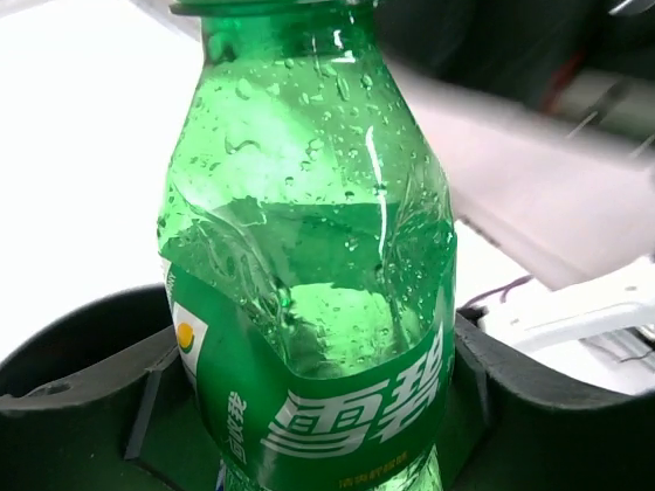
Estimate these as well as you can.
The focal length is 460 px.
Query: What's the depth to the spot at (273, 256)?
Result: 6.8 cm
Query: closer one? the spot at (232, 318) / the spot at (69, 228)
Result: The spot at (232, 318)
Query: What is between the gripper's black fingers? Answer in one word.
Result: Bottle
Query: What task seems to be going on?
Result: gripping a bottle
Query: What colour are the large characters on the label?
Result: The large characters are white.
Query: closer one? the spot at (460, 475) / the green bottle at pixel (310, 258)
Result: The green bottle at pixel (310, 258)
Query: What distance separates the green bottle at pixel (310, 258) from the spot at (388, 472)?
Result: 4.5 cm
